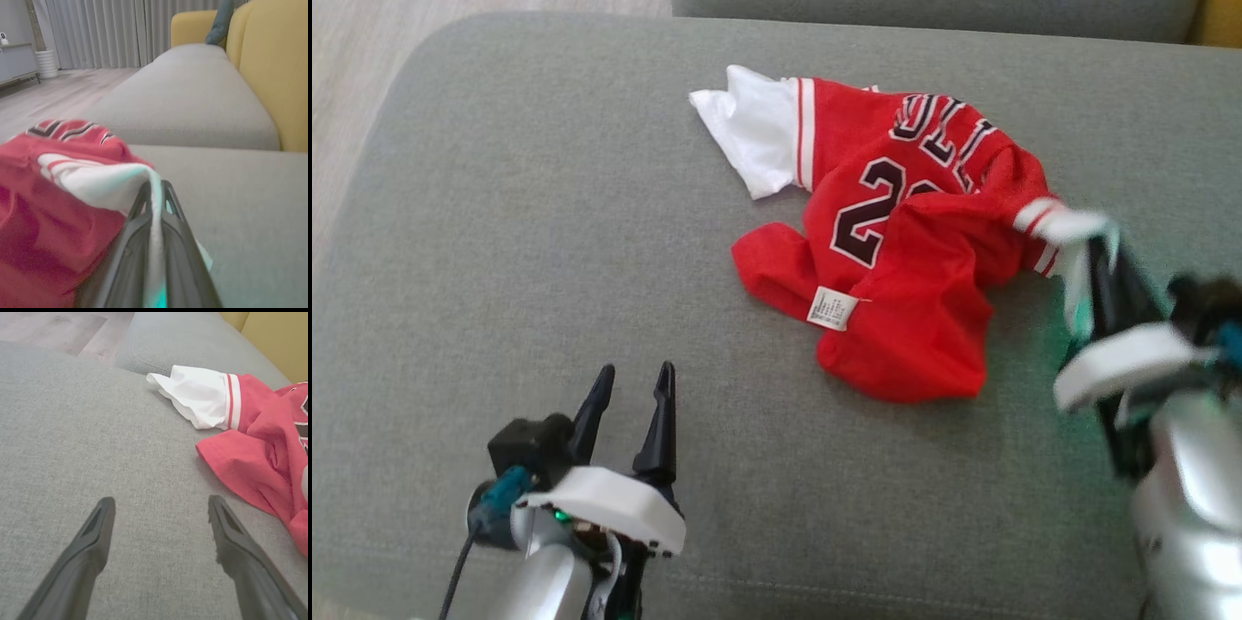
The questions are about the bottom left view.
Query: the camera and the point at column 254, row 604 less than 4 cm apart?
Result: no
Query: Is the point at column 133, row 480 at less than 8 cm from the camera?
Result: no
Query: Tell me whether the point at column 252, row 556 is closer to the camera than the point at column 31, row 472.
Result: yes
